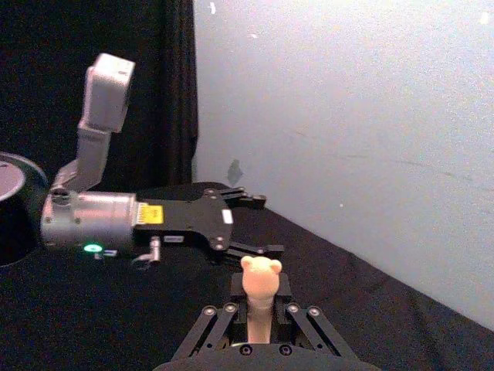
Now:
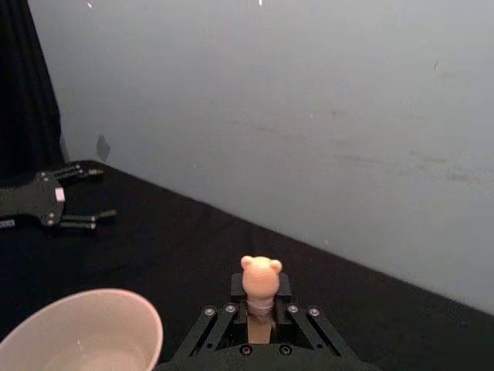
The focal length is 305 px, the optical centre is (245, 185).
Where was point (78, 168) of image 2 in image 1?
[241, 190]
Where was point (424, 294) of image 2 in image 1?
out of view
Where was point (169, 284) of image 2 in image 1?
hidden
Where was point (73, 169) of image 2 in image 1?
[237, 191]
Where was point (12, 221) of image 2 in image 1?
[181, 237]
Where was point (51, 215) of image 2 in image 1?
[219, 238]
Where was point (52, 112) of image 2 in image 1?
[192, 133]
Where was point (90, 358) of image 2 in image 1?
out of view
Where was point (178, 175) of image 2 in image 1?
[316, 213]
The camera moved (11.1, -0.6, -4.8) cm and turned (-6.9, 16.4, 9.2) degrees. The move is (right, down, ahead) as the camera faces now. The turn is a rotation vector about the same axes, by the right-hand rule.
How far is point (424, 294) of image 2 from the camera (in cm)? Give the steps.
Same point in image 1: out of view, so can't triangulate
Estimated depth ≈ 40.1 cm
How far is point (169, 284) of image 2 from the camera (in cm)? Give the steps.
Same point in image 1: hidden, so can't triangulate
Estimated depth ≈ 41.3 cm
